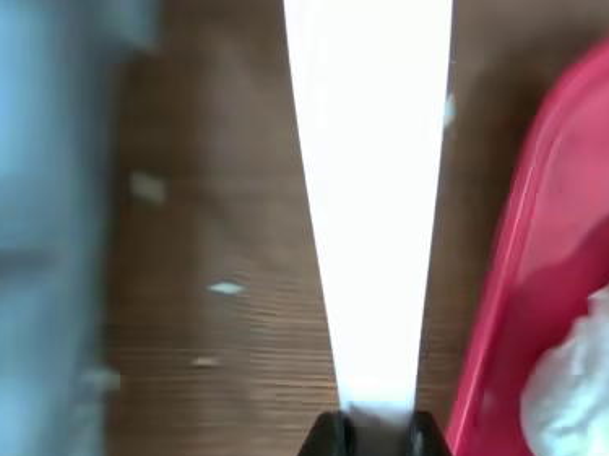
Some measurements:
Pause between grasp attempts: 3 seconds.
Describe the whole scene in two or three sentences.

A long, bright white object that narrows toward the bottom runs down the middle of the view, with dark gripper tips at its lower end. Behind it is a brown, wood-like surface with a few small pale scraps on it. A blurry light blue object fills the left side, and a red tray-like container with something white and crumpled in it is on the right.

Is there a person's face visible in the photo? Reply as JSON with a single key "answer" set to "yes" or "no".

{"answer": "no"}

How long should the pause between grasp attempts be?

The pause between grasp attempts should be 3 seconds.

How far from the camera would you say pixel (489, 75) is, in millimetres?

165 mm

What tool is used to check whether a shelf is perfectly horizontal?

A spirit level

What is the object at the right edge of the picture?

A red tray-like container

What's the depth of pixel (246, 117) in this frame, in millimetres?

171 mm

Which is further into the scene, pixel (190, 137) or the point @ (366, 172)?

pixel (190, 137)

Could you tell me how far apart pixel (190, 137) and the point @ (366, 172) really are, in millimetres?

100 mm

